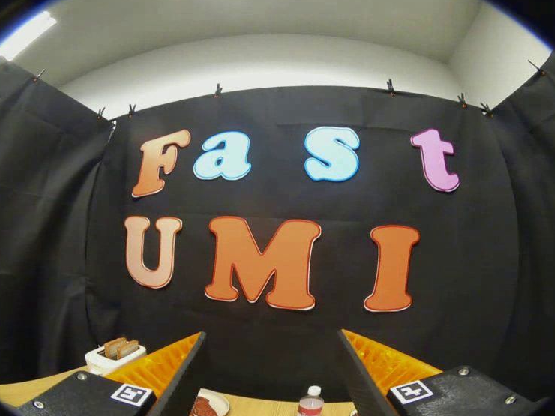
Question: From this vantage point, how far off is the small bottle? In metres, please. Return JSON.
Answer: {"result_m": 0.344}

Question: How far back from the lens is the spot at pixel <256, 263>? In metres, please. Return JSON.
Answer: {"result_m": 0.672}

